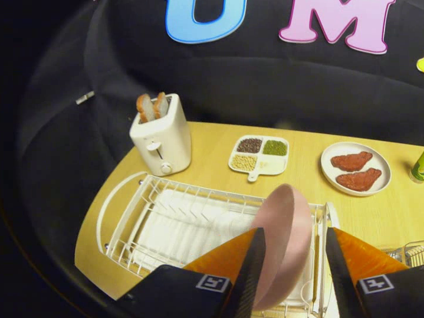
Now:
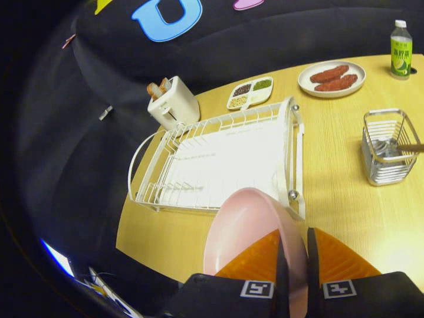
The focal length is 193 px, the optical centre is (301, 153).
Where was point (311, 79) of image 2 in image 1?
[333, 162]
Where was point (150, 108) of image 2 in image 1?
[133, 133]
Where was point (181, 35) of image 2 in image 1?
[203, 42]
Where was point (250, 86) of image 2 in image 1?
[260, 143]
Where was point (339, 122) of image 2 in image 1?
[359, 229]
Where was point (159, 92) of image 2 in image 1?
[150, 113]
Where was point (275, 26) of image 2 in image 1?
[311, 78]
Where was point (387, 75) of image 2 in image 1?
[405, 174]
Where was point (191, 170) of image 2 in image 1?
[173, 239]
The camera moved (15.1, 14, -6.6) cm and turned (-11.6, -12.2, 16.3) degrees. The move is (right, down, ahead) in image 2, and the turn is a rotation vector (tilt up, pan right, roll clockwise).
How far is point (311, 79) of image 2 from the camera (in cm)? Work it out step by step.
In image 1: (333, 162)
Lens distortion: too large to triangulate
Depth ~ 55.1 cm
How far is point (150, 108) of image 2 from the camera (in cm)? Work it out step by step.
In image 1: (133, 133)
Lens distortion: too large to triangulate
Depth ~ 44.0 cm
